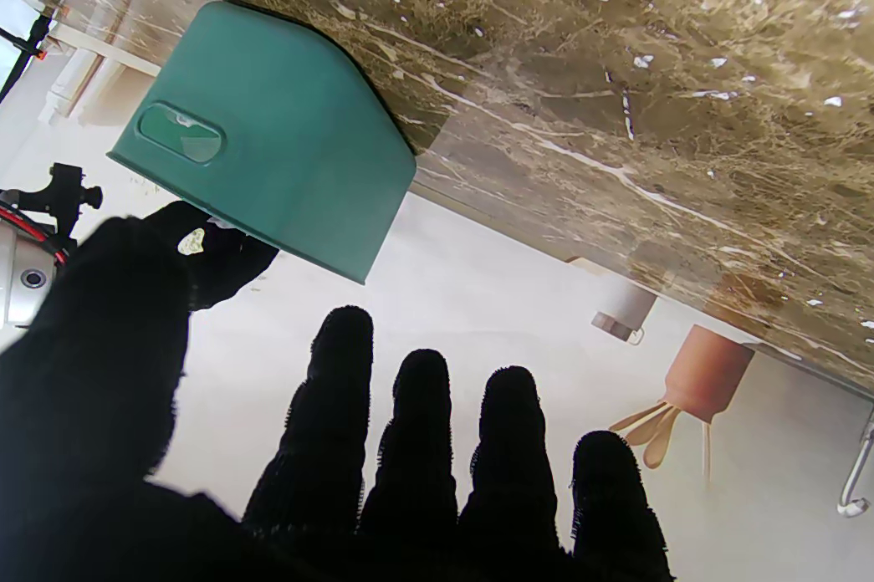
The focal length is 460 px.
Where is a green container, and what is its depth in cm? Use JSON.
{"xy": [261, 132], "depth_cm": 30.6}
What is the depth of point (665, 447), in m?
0.54
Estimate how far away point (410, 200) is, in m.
0.69
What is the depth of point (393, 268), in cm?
68.2
